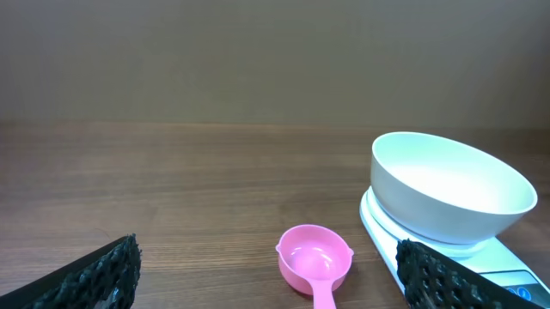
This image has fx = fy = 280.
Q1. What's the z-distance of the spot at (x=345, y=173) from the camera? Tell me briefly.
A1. I'd say 47.9 centimetres.

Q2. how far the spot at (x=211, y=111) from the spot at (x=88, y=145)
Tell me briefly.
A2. Roughly 23.7 centimetres in a straight line.

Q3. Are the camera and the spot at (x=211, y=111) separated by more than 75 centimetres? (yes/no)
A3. No.

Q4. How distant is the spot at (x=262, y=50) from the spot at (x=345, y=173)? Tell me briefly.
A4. That's roughly 29.1 centimetres.

